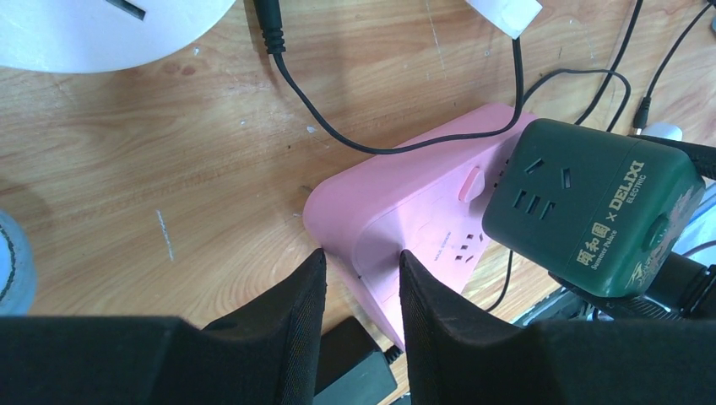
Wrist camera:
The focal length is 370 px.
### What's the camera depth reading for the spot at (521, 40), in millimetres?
198

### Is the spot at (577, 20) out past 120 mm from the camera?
Yep

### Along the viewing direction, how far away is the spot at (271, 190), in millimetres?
155

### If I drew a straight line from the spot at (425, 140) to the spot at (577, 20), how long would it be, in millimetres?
132

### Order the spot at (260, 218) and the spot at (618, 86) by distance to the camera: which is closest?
spot at (260, 218)

